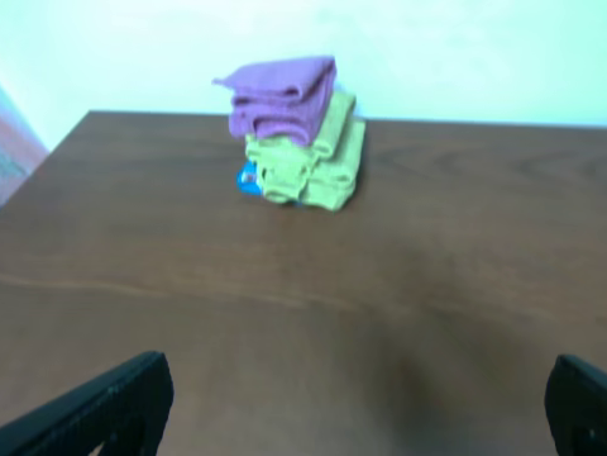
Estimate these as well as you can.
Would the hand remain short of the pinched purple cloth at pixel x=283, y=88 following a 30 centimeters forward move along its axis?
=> Yes.
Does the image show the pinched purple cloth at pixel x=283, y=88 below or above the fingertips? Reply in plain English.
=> The pinched purple cloth at pixel x=283, y=88 appears above the fingertips in the image.
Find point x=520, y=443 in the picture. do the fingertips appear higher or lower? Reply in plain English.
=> In the picture, the fingertips appear higher than point x=520, y=443.
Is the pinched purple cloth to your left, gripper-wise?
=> Yes.
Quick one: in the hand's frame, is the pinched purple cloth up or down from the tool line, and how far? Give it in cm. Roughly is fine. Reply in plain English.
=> Around 1 centimeter up, I think.
